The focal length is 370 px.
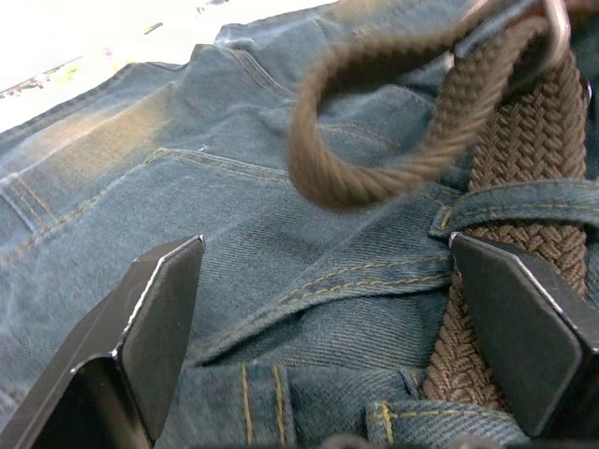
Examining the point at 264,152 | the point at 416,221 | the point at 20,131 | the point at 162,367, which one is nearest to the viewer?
the point at 162,367

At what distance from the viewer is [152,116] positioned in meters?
0.264

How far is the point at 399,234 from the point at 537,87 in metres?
0.069

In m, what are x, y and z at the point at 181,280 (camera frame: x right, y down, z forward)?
(-0.027, 0.013, 0.084)

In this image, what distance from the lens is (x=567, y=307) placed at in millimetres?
64

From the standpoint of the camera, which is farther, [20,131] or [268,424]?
[20,131]

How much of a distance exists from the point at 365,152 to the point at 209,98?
5.79 inches

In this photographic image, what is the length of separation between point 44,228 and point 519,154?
0.718 ft

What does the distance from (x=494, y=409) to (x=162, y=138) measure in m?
0.228

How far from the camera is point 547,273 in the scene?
72 mm

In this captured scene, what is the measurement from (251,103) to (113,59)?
238mm

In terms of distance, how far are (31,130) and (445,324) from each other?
372 mm

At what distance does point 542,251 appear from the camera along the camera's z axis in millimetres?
96

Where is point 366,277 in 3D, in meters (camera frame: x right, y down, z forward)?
(0.020, 0.016, 0.111)

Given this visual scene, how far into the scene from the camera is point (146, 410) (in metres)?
0.064

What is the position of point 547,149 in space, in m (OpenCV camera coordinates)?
(0.078, -0.023, 0.113)

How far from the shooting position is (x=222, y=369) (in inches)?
3.68

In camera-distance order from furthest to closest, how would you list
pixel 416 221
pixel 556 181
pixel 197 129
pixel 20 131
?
pixel 20 131 → pixel 197 129 → pixel 416 221 → pixel 556 181

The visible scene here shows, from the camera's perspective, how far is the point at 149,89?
328 mm

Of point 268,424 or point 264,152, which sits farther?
point 264,152

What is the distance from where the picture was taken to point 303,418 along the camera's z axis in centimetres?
8.3

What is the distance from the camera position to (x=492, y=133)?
0.410 feet

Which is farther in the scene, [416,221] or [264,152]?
[264,152]
